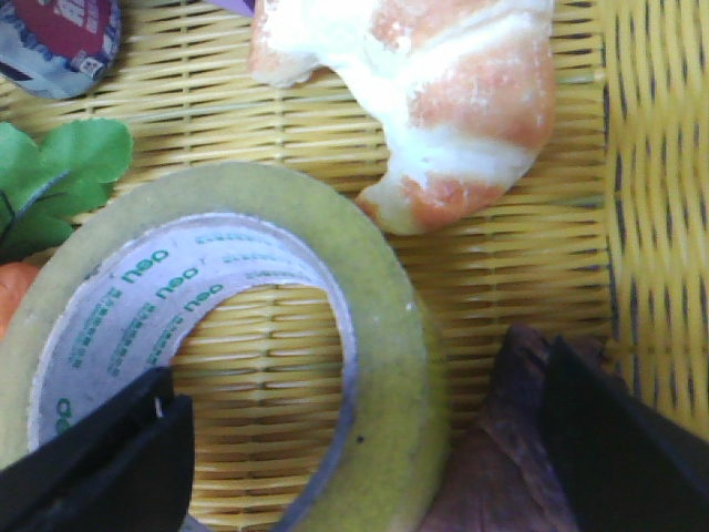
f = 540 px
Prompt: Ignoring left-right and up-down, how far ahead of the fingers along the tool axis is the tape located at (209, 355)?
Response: about 6.5 cm

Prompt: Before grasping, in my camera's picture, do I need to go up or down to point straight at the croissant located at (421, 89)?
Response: up

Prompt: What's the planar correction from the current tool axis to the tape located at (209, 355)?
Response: left by 5.2 cm; down by 2.8 cm

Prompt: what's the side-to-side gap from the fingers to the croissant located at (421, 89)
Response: right by 1.6 cm

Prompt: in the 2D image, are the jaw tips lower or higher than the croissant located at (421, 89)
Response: lower

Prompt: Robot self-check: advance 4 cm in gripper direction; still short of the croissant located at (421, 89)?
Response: yes

